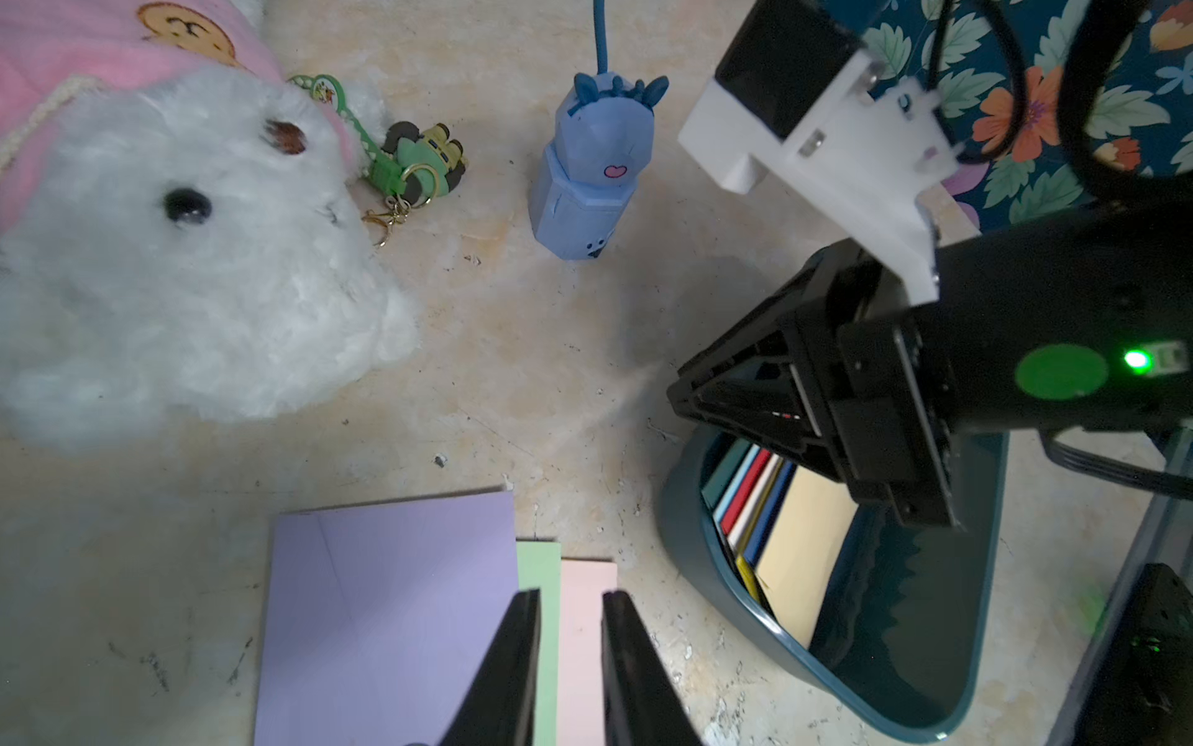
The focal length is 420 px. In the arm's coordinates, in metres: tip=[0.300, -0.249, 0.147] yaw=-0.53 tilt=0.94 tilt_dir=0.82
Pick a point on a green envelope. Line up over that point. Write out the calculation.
Green envelope: pixel (534, 571)
Going straight down, the gripper lands at: (504, 597)
Gap right in the picture ~ 0.015 m
Gap up in the picture ~ 0.011 m
Picture right, in the arm's axes = (cos(yaw), sin(yaw)) = (cos(-0.53), sin(-0.53)) = (0.863, -0.506)
Picture up, in the arm's axes = (-sin(yaw), cos(yaw)) = (0.506, 0.863)
Move = gap right * picture right + gap up * picture up = 0.015 * (0.863, -0.506) + 0.011 * (0.506, 0.863) = (0.019, 0.002) m
New position = tip + move = (0.300, -0.249) + (0.019, 0.002) = (0.319, -0.247) m
Length of the move = sqrt(0.019**2 + 0.002**2) = 0.019 m
Lined up to begin with (within 0.02 m)? 0.019 < 0.02, so yes
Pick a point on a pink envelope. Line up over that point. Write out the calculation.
Pink envelope: pixel (584, 619)
Going straight down, the gripper lands at: (504, 597)
Gap right in the picture ~ 0.043 m
Gap up in the picture ~ -0.010 m
Picture right, in the arm's axes = (cos(yaw), sin(yaw)) = (cos(-0.53), sin(-0.53)) = (0.863, -0.506)
Picture up, in the arm's axes = (-sin(yaw), cos(yaw)) = (0.506, 0.863)
Move = gap right * picture right + gap up * picture up = 0.043 * (0.863, -0.506) + (-0.010) * (0.506, 0.863) = (0.032, -0.030) m
New position = tip + move = (0.300, -0.249) + (0.032, -0.030) = (0.332, -0.279) m
Length of the move = sqrt(0.032**2 + (-0.030)**2) = 0.044 m
Lined up to begin with (within 0.02 m)? 0.044 >= 0.02, so no
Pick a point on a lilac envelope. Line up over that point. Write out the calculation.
Lilac envelope: pixel (386, 613)
Going straight down, the gripper lands at: (504, 597)
Gap right in the picture ~ -0.055 m
Gap up in the picture ~ -0.005 m
Picture right, in the arm's axes = (cos(yaw), sin(yaw)) = (cos(-0.53), sin(-0.53)) = (0.863, -0.506)
Picture up, in the arm's axes = (-sin(yaw), cos(yaw)) = (0.506, 0.863)
Move = gap right * picture right + gap up * picture up = -0.055 * (0.863, -0.506) + (-0.005) * (0.506, 0.863) = (-0.050, 0.024) m
New position = tip + move = (0.300, -0.249) + (-0.050, 0.024) = (0.250, -0.225) m
Length of the move = sqrt((-0.050)**2 + 0.024**2) = 0.055 m
Lined up to begin with (within 0.02 m)? 0.055 >= 0.02, so no
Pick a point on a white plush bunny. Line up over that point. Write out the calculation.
White plush bunny: pixel (161, 259)
Going straight down, the gripper lands at: (504, 597)
Gap right in the picture ~ -0.125 m
Gap up in the picture ~ 0.091 m
Picture right, in the arm's axes = (cos(yaw), sin(yaw)) = (cos(-0.53), sin(-0.53)) = (0.863, -0.506)
Picture up, in the arm's axes = (-sin(yaw), cos(yaw)) = (0.506, 0.863)
Move = gap right * picture right + gap up * picture up = -0.125 * (0.863, -0.506) + 0.091 * (0.506, 0.863) = (-0.062, 0.142) m
New position = tip + move = (0.300, -0.249) + (-0.062, 0.142) = (0.238, -0.107) m
Length of the move = sqrt((-0.062)**2 + 0.142**2) = 0.155 m
Lined up to begin with (within 0.02 m)? 0.155 >= 0.02, so no
